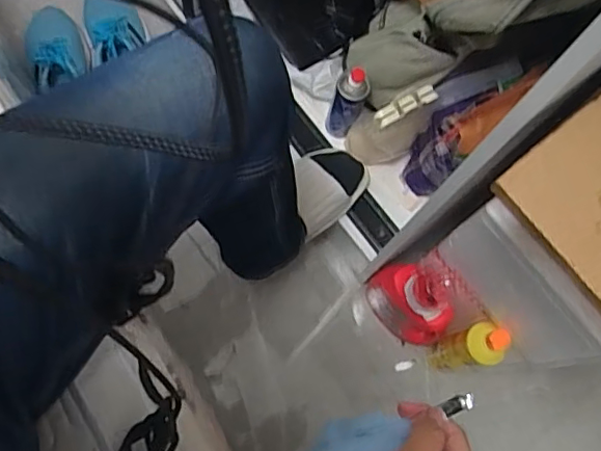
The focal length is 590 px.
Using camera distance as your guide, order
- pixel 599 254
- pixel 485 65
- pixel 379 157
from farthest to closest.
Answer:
pixel 379 157 → pixel 485 65 → pixel 599 254

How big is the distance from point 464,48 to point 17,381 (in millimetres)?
664

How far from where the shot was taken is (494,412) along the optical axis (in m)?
1.02

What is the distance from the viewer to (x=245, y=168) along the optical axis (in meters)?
0.50

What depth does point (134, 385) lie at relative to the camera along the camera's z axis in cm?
54.3

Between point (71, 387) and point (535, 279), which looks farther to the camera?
point (535, 279)

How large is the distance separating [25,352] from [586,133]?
456 mm

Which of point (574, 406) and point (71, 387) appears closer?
point (71, 387)

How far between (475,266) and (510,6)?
30.9 centimetres

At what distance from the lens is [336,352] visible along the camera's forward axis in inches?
43.82

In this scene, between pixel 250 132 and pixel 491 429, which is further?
pixel 491 429

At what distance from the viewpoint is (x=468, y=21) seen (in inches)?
27.32

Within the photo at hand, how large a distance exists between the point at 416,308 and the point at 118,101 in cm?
55.8

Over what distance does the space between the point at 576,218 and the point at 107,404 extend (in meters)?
0.43

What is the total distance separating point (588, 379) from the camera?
104.5 cm

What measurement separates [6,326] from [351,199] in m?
0.60

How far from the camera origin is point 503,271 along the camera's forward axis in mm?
705

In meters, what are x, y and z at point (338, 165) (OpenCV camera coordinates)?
(0.062, -0.096, 0.945)

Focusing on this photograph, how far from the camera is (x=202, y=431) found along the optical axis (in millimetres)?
556

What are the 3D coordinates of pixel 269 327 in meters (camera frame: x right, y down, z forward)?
(-0.057, 0.185, 1.063)

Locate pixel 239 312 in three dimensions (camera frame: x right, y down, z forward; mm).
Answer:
(-109, 153, 1038)

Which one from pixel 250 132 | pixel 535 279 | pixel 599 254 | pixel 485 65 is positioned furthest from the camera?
pixel 485 65

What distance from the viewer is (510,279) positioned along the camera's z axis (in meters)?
0.70
